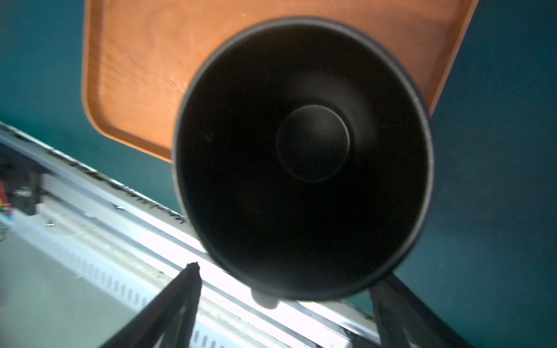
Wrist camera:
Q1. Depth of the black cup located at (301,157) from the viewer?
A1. 152 millimetres.

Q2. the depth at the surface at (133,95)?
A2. 199 millimetres.

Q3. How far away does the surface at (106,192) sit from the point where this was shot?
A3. 229 millimetres.

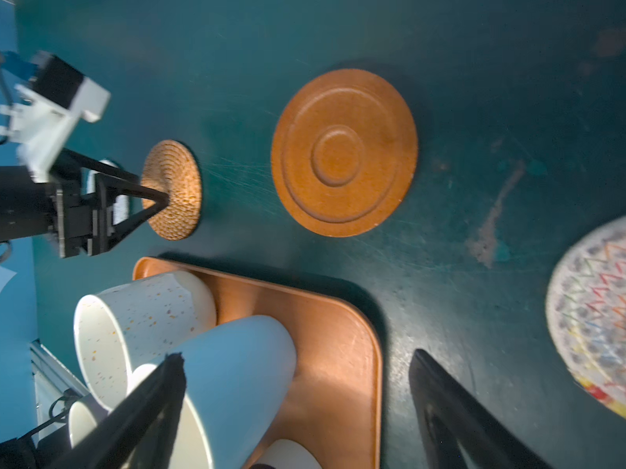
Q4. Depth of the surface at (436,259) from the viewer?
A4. 177 millimetres.

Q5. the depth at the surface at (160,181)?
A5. 289 millimetres.

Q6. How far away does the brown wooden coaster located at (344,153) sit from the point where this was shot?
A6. 188 millimetres.

